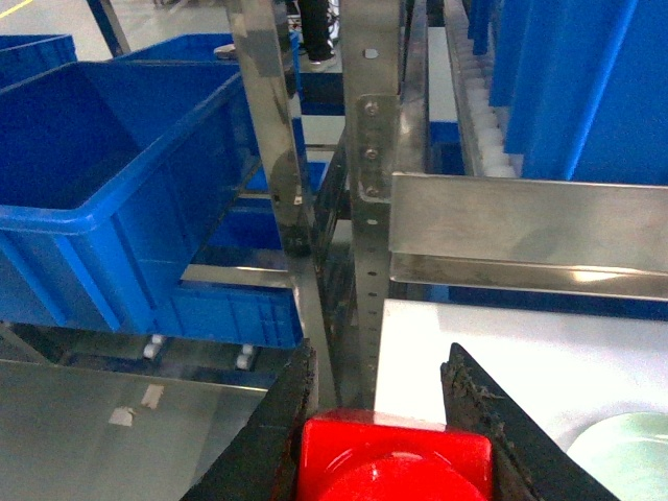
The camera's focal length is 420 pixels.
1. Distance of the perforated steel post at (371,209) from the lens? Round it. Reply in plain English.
From where the picture was taken, the perforated steel post at (371,209) is about 18 in away.
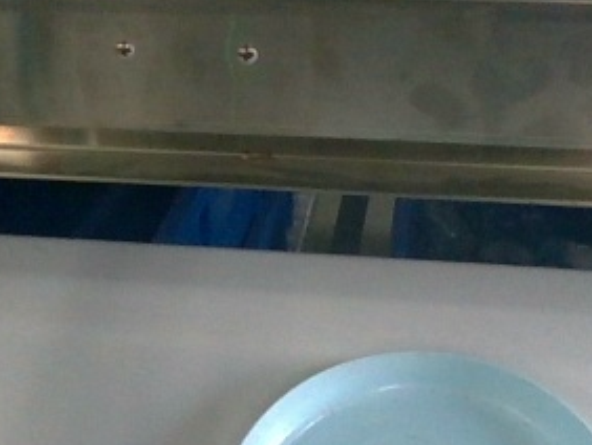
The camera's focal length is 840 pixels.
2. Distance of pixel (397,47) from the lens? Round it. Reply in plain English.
From where the picture was taken, pixel (397,47) is about 15 in away.
